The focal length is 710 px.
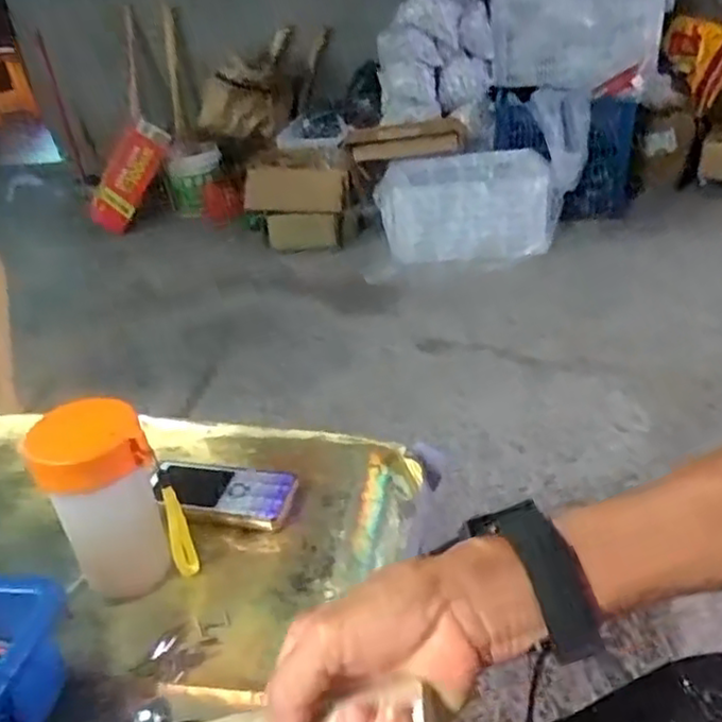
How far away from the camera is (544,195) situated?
2.310m

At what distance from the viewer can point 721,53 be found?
90.97 inches

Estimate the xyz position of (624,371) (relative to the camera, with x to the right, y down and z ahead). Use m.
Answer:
(0.853, 0.033, 2.293)

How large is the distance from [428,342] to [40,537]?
181.5cm

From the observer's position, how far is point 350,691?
0.305 meters

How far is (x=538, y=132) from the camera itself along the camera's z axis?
2.476 meters

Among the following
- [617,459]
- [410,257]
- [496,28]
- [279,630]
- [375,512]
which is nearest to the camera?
[279,630]

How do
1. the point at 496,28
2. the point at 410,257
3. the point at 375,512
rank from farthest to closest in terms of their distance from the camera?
the point at 496,28 → the point at 410,257 → the point at 375,512

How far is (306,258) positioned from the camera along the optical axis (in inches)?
88.44

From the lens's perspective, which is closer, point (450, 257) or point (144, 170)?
point (450, 257)

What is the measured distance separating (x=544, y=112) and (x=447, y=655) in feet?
8.108

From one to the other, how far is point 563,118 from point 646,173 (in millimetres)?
342

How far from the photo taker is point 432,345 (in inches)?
91.65

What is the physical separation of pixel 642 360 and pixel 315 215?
47.62 inches

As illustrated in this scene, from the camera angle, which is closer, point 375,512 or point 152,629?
point 152,629

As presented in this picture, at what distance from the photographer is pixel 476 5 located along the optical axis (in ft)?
8.011

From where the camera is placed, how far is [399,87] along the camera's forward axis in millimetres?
2440

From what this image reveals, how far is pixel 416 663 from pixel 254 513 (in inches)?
10.87

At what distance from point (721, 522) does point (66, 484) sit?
0.357 m

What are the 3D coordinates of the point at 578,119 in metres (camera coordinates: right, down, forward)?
(0.753, -0.837, 2.457)

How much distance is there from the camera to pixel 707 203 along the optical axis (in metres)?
2.420

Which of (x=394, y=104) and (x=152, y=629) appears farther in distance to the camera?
(x=394, y=104)

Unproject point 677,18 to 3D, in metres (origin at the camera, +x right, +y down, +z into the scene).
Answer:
(1.061, -1.147, 2.374)
